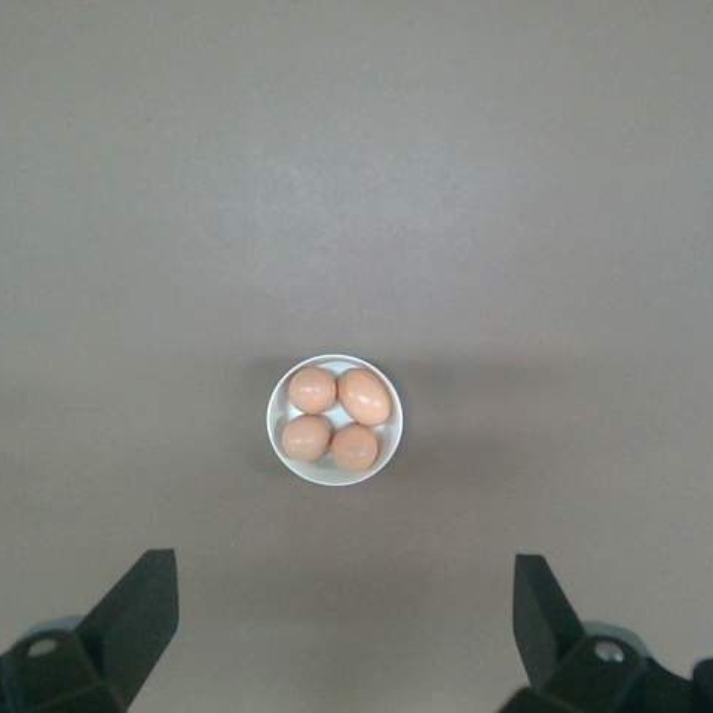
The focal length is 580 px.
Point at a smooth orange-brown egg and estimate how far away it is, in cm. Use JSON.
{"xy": [352, 441], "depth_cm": 50.9}
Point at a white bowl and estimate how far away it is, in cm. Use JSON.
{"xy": [320, 471], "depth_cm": 51.8}
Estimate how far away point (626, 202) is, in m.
0.53
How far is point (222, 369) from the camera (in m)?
0.54
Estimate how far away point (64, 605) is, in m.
0.57
